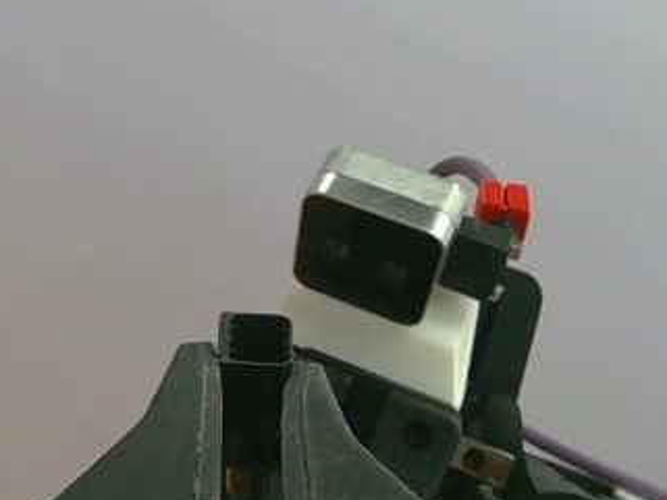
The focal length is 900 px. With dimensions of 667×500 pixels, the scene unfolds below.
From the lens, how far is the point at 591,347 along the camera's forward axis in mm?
711

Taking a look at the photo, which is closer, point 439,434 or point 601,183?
point 439,434

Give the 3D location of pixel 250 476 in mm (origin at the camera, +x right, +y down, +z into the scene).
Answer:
(-13, 35, 139)

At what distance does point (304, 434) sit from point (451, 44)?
67.7 cm

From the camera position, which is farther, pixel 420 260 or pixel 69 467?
pixel 69 467

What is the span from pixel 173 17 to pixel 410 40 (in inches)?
8.13

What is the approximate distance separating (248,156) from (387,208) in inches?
20.84

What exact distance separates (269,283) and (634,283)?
11.31 inches

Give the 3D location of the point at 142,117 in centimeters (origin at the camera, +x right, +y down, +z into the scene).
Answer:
(-16.8, -11.5, 77.2)

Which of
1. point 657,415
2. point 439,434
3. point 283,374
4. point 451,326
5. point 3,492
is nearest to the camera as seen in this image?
point 283,374

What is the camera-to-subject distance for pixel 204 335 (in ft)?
2.45

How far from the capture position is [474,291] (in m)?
0.26

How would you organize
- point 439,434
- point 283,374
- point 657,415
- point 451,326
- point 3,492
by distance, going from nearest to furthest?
1. point 283,374
2. point 439,434
3. point 451,326
4. point 657,415
5. point 3,492

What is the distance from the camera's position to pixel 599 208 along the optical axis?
28.41 inches

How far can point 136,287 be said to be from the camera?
2.482 feet

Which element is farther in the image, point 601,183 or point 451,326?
point 601,183

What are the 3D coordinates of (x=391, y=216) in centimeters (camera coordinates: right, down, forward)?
(1.5, -0.9, 23.9)

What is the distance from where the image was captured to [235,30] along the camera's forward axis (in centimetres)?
77.2

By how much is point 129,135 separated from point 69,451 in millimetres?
277

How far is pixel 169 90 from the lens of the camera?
772 mm

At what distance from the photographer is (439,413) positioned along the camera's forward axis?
9.39 inches

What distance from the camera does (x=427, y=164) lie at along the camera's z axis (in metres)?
0.74

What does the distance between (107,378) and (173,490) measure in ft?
2.27
